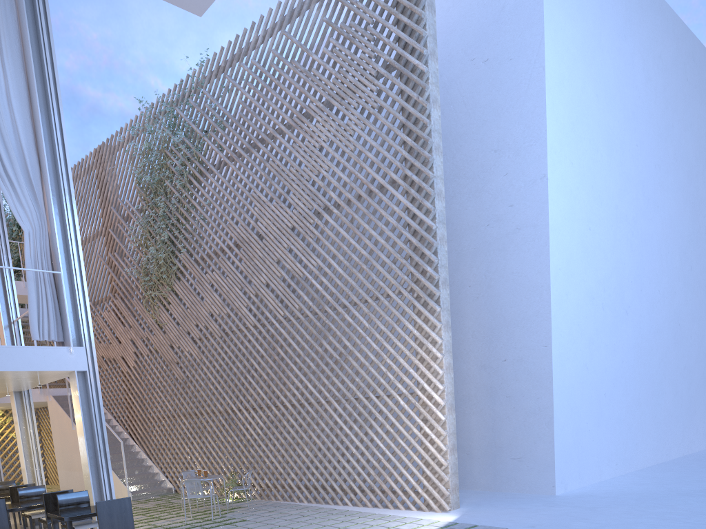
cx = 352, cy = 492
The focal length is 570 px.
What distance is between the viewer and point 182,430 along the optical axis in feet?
21.4

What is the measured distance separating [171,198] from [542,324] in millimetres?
4102

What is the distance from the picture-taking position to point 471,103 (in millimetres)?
4718

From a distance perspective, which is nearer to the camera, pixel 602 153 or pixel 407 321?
pixel 407 321

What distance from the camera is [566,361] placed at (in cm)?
468

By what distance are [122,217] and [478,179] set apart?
13.9 ft

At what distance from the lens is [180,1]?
4.27 meters

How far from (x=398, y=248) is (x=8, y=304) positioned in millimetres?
3713

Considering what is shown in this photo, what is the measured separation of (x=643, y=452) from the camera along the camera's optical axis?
5.88m

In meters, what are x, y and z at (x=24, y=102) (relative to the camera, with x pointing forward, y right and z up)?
(3.77, -2.18, 2.60)

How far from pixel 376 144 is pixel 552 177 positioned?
1392 mm

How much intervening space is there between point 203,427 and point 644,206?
196 inches

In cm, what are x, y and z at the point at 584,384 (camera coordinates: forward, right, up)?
(492, 201, 94)

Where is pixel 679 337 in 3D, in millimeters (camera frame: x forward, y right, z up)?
(6405, 3686, 1747)

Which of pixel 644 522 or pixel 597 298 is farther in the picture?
pixel 597 298

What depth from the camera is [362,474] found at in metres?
4.74

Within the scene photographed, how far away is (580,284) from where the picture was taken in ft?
15.7

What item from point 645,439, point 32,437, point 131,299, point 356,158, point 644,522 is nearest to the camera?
point 644,522

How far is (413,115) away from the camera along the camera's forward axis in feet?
13.1

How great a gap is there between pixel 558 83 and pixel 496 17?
0.74 metres

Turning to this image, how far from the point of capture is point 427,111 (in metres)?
3.93

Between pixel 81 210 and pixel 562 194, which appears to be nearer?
pixel 562 194

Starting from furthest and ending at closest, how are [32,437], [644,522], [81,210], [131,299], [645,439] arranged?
[81,210]
[131,299]
[645,439]
[32,437]
[644,522]
